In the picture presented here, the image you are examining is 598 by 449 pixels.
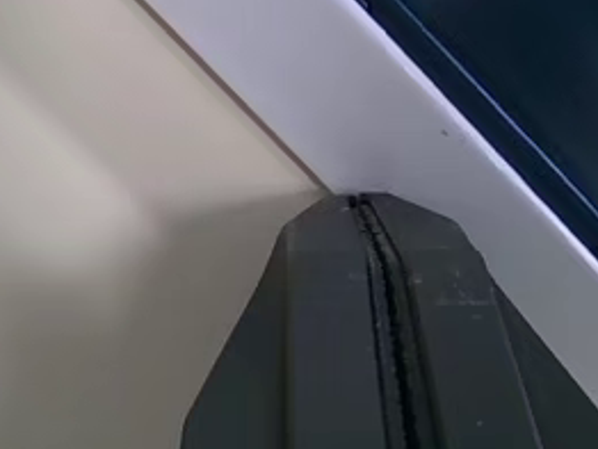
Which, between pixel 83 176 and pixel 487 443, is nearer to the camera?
pixel 487 443

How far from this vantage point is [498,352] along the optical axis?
0.068 metres

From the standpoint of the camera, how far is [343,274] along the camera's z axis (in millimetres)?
76

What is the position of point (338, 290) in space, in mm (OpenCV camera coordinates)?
(3, 5, 73)

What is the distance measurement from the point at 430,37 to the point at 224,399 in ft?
0.142

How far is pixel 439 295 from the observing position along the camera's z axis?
0.072 metres

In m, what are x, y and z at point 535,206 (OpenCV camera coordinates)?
(0.023, -0.002, 0.090)

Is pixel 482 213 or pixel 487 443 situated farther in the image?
pixel 482 213

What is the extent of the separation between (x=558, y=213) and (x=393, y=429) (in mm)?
40

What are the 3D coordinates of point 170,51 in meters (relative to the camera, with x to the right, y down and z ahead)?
(-0.015, -0.020, 0.101)

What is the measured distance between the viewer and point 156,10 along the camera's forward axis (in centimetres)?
9.8

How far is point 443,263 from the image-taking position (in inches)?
3.03

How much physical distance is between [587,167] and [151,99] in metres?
0.047

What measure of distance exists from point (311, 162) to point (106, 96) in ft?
0.077

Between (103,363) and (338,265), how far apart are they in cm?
2.7

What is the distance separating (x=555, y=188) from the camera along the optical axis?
9.3cm

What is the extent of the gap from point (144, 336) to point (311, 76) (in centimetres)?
3.1

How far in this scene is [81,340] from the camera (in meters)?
0.087

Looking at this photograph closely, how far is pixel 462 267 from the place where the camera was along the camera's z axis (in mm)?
76

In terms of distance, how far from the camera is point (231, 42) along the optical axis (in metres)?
0.095
